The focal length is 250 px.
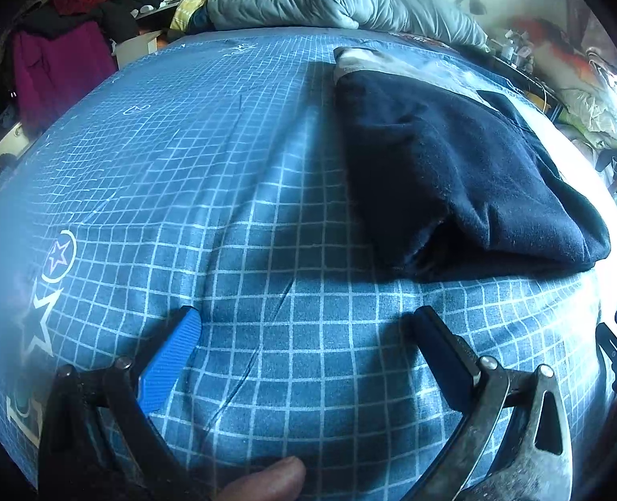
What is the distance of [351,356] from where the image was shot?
8.9 cm

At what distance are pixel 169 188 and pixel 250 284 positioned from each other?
0.083 meters

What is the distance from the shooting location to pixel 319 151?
15.1 cm

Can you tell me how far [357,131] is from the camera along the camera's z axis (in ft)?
0.420

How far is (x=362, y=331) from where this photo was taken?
0.307 ft

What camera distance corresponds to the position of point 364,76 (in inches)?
6.59

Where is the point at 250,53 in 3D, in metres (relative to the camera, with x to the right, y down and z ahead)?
(-0.104, -0.362, 0.338)

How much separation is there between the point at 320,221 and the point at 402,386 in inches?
3.30

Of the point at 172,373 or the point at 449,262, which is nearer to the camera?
the point at 172,373

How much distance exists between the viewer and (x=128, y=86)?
27.4 cm

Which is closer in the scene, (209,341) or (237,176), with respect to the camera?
(209,341)

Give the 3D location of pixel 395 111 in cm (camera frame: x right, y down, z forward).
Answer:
(5.7, -8.9, 13.4)

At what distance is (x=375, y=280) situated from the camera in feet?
0.343

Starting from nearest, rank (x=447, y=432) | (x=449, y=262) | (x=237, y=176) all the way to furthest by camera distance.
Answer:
1. (x=447, y=432)
2. (x=449, y=262)
3. (x=237, y=176)

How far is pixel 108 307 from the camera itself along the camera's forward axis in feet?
0.279

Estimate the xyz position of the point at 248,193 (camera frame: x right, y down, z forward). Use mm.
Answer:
(-32, -30, 127)

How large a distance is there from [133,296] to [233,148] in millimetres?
113

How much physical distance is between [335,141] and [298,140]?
0.026 m

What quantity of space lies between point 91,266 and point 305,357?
0.395ft

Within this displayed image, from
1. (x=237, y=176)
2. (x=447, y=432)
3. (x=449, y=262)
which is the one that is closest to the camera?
(x=447, y=432)

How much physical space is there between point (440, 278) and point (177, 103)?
0.284m

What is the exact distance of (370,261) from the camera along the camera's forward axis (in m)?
0.109
